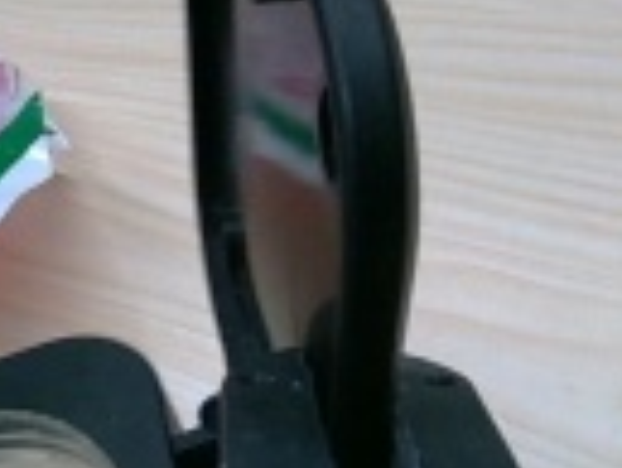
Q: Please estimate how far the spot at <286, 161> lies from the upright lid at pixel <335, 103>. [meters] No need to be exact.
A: 0.02
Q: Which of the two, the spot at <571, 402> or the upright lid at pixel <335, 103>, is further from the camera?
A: spot at <571, 402>
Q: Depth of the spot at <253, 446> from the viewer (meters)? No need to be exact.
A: 0.08
